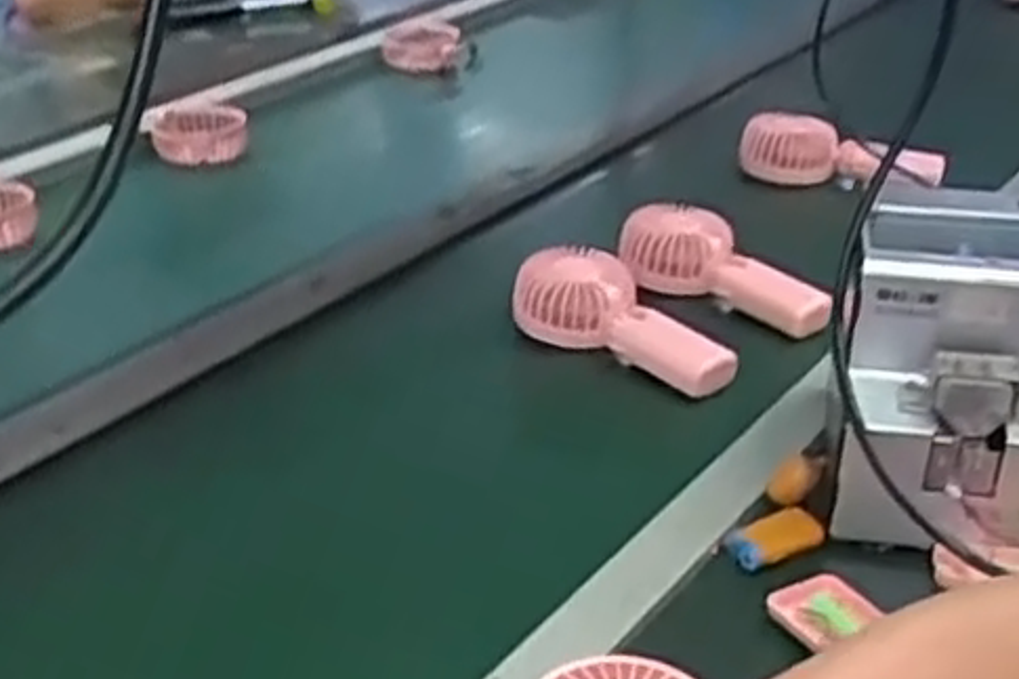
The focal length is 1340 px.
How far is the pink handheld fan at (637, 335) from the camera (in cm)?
96.3
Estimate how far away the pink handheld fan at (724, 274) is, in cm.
102.0
